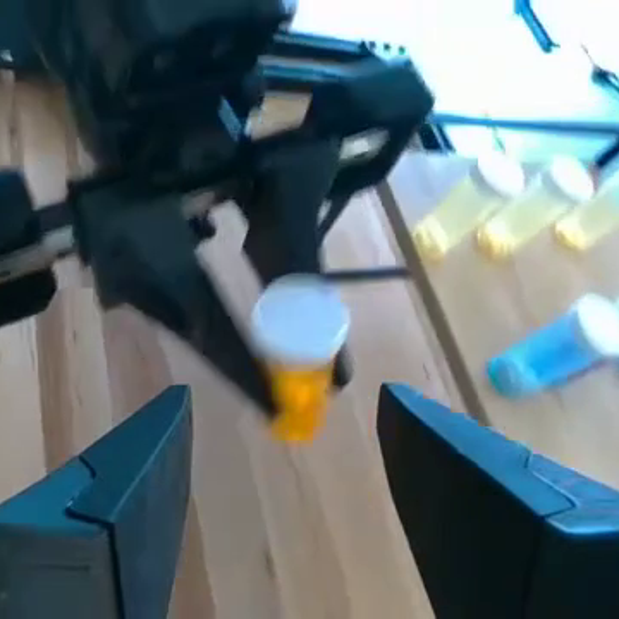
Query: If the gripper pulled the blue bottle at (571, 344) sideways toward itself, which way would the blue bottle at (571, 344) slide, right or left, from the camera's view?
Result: Left.
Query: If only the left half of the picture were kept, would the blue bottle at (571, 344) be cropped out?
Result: Yes.
